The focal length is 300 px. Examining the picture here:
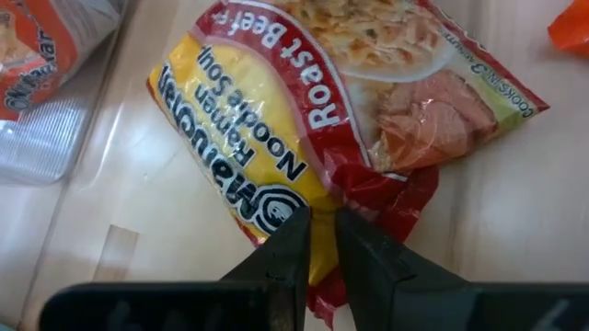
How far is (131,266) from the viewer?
0.492ft

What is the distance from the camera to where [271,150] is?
10.0 centimetres

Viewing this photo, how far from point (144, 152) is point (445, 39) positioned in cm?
15.3

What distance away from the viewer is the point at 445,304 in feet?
0.138

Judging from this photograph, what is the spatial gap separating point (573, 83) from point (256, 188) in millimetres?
115

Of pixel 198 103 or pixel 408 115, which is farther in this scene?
pixel 198 103

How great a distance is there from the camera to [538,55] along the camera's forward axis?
10.7cm

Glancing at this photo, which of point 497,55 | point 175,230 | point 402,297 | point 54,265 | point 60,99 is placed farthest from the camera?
point 60,99

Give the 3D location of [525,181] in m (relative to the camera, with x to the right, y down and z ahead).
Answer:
(0.078, 0.005, 0.101)

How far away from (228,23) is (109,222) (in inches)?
4.86

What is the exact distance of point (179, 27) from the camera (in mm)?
176

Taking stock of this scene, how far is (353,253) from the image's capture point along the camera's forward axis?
8.3 centimetres

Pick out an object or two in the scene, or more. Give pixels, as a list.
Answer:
- yellow logo band (345, 199)

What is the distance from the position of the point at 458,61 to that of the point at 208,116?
0.292 feet

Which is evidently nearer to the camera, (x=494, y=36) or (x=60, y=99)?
(x=494, y=36)

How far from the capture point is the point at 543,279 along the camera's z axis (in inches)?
3.67

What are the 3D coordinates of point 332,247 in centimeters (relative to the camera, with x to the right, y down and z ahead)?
(1.2, 2.7, 10.1)

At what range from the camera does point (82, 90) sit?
19.3cm
